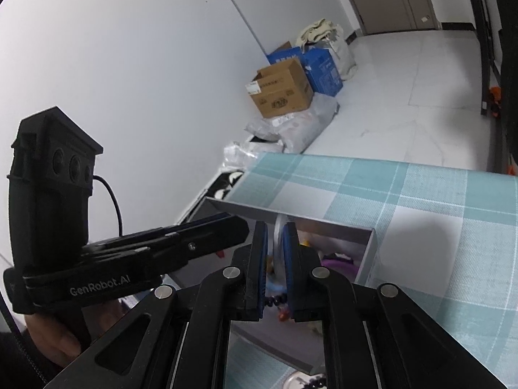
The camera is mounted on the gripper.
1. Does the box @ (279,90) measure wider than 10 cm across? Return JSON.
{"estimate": true}
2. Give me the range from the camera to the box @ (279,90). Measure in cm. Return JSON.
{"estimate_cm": 99}
